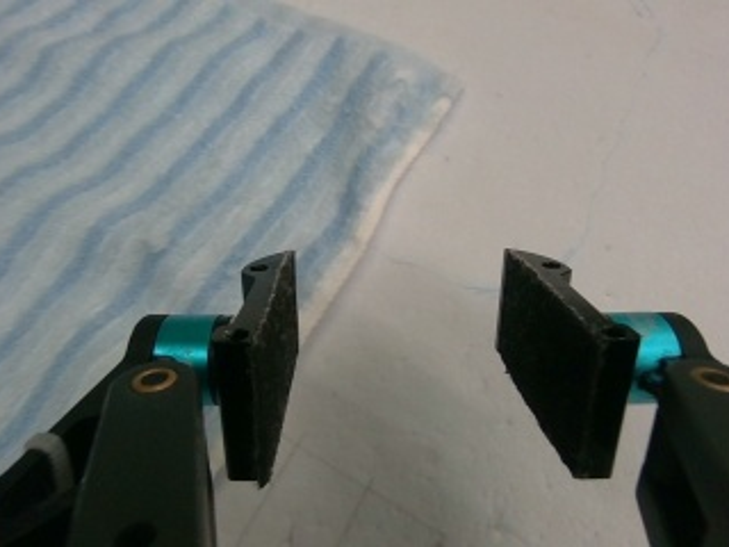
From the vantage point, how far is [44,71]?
0.587 feet

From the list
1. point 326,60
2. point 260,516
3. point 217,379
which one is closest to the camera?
point 217,379

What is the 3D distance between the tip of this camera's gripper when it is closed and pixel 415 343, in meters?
0.027

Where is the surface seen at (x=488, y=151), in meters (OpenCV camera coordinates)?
(0.042, -0.041, 0.169)

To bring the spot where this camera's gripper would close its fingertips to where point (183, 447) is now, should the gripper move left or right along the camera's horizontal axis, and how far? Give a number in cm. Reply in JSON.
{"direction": "left", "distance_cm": 2.5}

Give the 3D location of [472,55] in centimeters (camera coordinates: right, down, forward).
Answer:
(4.2, -8.4, 19.2)

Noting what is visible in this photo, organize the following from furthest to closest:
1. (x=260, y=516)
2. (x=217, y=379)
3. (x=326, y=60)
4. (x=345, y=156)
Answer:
(x=326, y=60), (x=345, y=156), (x=260, y=516), (x=217, y=379)

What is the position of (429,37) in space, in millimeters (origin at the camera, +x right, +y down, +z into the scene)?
(26, -94, 197)

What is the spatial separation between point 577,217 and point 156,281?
0.423 ft

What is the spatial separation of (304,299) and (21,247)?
86 millimetres

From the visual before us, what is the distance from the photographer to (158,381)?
67mm

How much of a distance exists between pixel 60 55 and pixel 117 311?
0.381 ft

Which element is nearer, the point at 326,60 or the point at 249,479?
the point at 249,479

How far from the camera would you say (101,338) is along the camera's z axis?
5.14 inches

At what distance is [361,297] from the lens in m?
0.140

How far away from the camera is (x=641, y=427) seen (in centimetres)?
11.2

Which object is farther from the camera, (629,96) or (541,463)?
(629,96)

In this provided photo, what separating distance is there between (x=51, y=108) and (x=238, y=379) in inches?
6.10

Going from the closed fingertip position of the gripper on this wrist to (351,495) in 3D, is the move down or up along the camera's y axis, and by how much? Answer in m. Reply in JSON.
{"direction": "down", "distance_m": 0.046}

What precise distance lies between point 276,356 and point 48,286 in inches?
3.68

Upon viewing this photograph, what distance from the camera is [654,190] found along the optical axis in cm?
16.4

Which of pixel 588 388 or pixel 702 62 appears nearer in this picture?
pixel 588 388

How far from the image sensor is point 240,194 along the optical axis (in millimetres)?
155

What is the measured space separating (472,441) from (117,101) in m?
0.162

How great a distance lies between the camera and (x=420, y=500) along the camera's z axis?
116mm

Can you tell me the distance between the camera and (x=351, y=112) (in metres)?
0.175

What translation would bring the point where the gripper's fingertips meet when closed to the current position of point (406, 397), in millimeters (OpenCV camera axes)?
(6, 25, 15)
